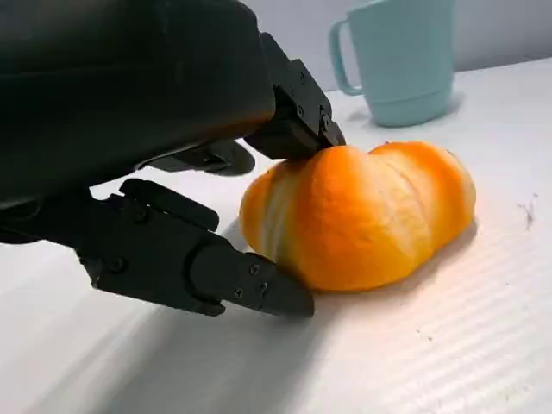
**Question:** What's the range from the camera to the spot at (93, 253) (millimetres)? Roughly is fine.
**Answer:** ~75 mm

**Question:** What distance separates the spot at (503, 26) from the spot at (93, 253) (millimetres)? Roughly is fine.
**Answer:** ~452 mm

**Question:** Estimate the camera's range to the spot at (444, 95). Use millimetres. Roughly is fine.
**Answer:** ~269 mm

